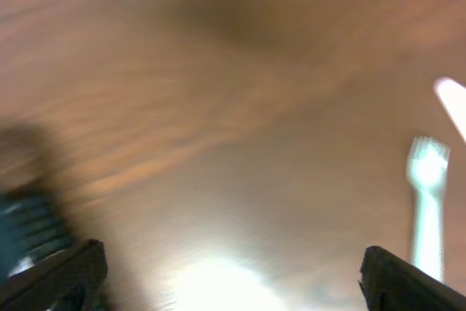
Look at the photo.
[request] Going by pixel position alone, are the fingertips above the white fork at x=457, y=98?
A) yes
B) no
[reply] B
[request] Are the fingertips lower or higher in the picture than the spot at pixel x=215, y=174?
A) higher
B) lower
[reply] B
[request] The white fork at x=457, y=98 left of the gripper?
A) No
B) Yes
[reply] A
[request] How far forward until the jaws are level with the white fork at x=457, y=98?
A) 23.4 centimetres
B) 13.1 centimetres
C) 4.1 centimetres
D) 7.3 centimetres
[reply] A
